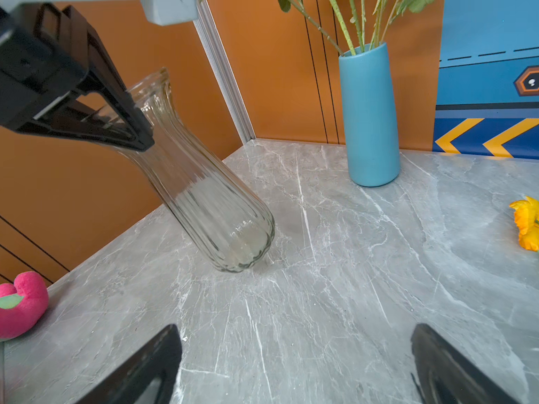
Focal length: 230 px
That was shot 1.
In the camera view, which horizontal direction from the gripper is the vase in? Right
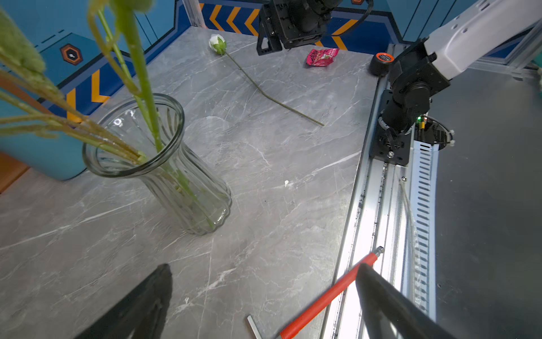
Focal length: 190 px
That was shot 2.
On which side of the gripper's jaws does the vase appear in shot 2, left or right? Left
